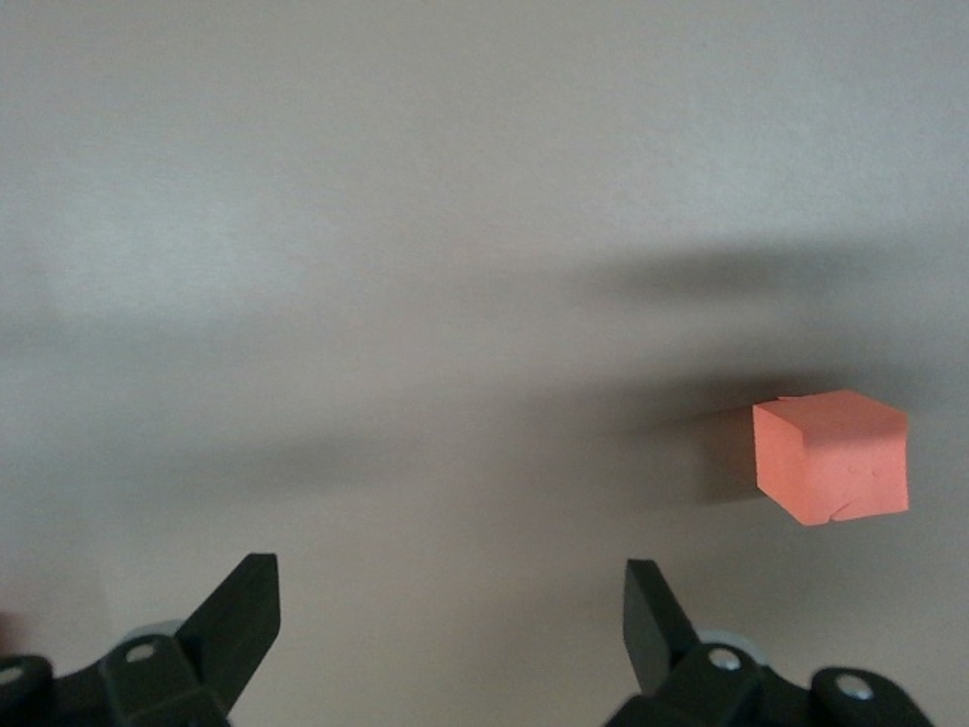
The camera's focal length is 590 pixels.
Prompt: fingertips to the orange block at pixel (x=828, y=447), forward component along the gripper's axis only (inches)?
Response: Around 6.4 in to go.

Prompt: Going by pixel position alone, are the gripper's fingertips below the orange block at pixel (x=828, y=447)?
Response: Yes.

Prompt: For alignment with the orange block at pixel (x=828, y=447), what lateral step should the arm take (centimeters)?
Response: Looks like 19.9 cm right.

